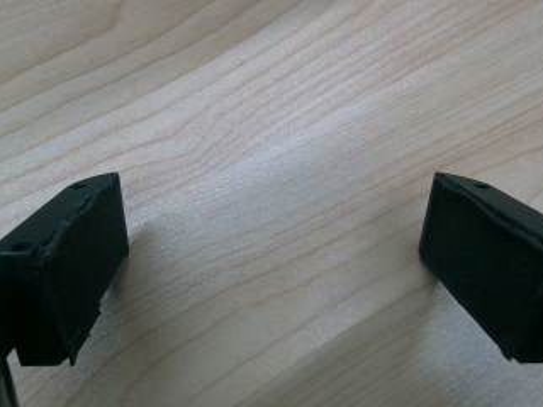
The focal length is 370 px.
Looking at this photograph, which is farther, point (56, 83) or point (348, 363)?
point (56, 83)

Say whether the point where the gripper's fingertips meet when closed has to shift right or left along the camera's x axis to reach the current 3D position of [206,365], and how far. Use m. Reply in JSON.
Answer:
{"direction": "left", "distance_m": 0.020}

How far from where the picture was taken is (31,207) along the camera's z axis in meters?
0.105

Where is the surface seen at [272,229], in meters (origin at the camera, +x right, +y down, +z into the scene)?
(0.000, 0.008, 0.108)

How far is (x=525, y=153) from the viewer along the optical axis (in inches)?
4.96

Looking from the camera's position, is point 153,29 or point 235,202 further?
point 153,29

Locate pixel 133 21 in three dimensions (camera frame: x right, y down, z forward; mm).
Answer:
(-53, -70, 137)

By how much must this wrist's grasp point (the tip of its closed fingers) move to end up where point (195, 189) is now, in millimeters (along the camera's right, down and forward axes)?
(-26, -6, 0)

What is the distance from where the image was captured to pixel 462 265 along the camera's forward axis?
0.278ft

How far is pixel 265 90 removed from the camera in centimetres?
12.9

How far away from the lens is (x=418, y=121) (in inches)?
5.05

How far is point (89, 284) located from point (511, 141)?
135 mm

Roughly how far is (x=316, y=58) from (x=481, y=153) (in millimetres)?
65

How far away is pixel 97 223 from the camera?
7.7 cm

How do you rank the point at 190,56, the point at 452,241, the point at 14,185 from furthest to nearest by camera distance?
the point at 190,56
the point at 14,185
the point at 452,241

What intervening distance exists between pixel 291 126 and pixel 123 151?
0.181ft

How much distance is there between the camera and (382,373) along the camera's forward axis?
3.73 inches

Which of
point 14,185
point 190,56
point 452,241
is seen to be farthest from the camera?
point 190,56

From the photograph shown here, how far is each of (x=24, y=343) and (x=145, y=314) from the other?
0.112 ft

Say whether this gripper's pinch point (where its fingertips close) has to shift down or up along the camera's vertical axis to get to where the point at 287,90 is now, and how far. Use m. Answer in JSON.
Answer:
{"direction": "up", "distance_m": 0.042}

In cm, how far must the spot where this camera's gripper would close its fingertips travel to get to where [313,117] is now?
3.5

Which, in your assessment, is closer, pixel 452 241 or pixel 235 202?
pixel 452 241

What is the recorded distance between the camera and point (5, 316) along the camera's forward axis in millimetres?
60

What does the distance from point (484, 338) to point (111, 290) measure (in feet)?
0.330

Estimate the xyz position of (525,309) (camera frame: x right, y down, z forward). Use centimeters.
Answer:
(4.6, 1.9, 7.0)

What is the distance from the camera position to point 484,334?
10.1cm
